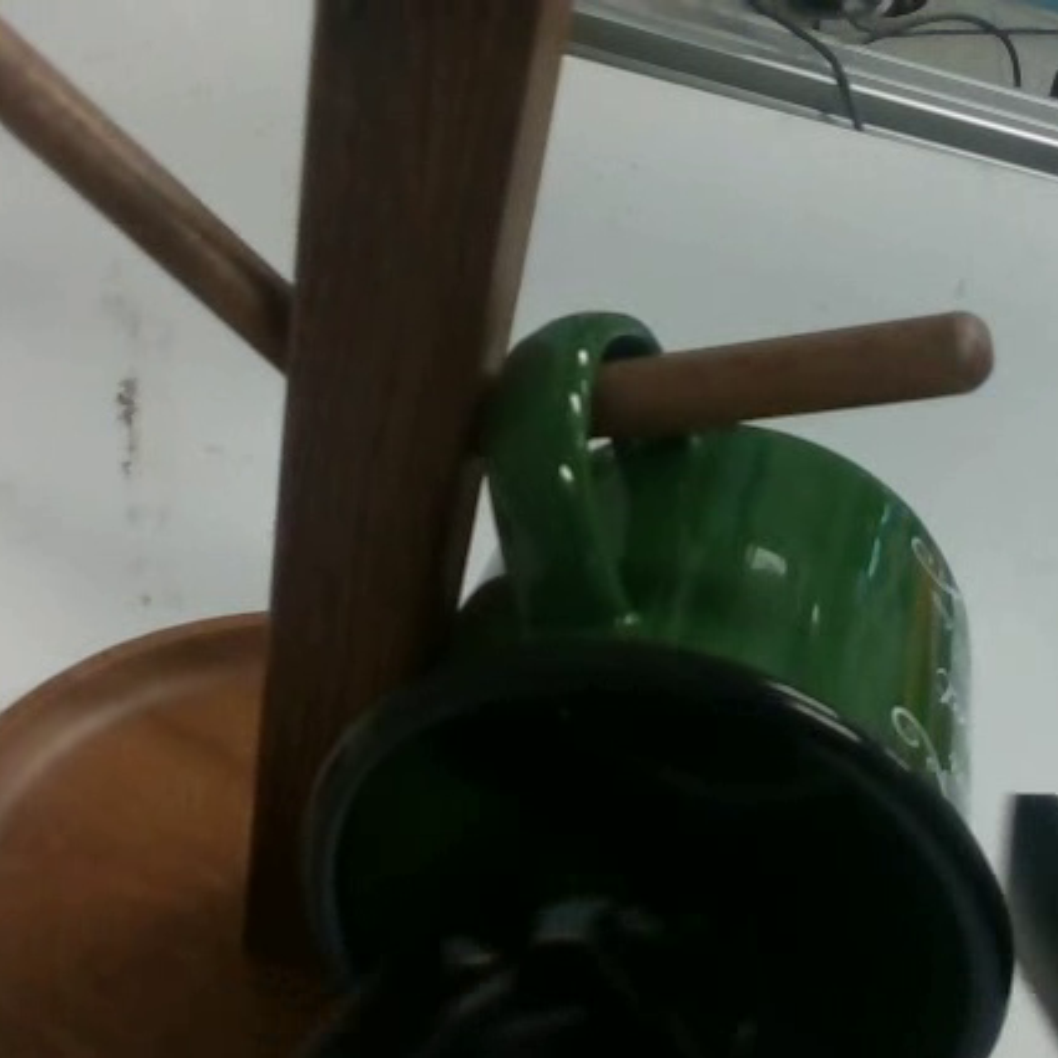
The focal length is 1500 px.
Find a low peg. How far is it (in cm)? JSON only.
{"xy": [798, 373], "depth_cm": 17.3}
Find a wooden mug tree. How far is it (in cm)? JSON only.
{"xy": [403, 373], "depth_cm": 18.1}
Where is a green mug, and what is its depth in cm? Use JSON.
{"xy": [798, 569], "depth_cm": 19.8}
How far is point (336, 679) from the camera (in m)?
0.218
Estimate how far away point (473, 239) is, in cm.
16.8
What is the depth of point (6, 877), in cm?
26.8
